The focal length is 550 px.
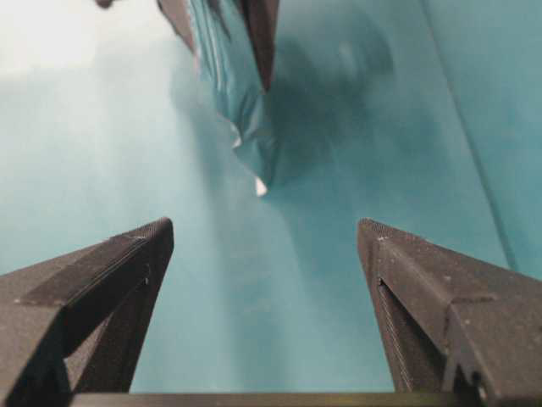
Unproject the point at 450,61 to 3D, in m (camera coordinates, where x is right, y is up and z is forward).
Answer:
(0.128, 0.105, 0.386)

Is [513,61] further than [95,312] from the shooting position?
Yes

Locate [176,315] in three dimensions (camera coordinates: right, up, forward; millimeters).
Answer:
(-61, -69, 367)

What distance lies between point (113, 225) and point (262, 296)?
0.383 feet

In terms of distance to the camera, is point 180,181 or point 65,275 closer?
point 65,275

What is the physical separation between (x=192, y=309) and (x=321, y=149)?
0.140 meters

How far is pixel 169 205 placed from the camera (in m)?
0.384

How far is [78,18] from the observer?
42.3 cm

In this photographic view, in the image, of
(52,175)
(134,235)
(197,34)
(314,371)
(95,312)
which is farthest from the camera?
(52,175)

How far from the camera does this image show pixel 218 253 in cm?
37.3

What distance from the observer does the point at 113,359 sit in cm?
12.1

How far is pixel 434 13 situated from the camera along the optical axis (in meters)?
0.395

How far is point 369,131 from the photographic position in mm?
381

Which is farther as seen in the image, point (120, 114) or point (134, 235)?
point (120, 114)

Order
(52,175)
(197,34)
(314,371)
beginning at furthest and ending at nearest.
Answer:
(52,175)
(314,371)
(197,34)

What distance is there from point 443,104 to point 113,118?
0.772ft

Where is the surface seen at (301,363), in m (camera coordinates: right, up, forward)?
(0.021, -0.097, 0.352)

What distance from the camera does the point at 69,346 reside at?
0.095 metres

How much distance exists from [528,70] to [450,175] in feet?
0.305

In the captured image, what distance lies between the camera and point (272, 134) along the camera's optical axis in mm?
356

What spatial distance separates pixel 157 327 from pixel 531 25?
33.2 centimetres

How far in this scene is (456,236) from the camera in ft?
1.177

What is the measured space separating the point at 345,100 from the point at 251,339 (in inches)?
6.95
